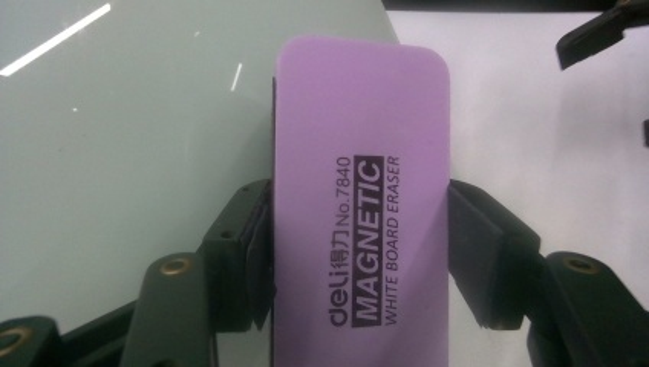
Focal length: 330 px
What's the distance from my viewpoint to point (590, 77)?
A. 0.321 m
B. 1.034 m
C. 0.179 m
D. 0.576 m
A.
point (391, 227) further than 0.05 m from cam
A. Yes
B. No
A.
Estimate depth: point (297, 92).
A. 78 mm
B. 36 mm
A.
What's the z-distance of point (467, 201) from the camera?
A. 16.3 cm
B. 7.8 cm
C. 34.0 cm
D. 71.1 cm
B.
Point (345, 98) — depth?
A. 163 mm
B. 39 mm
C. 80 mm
C.
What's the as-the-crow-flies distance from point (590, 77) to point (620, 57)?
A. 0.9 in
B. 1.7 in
B.
